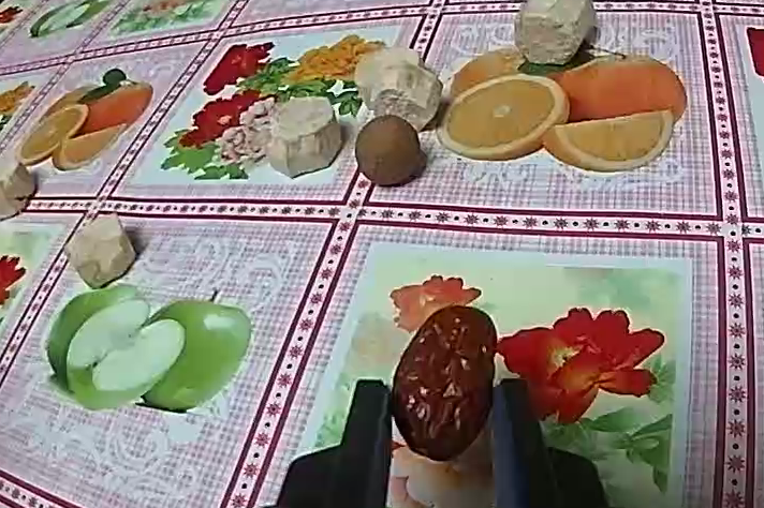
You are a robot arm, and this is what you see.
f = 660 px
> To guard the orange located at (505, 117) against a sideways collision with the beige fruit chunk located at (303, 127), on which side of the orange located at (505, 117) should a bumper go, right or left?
left
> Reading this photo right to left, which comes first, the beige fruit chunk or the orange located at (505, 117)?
the orange
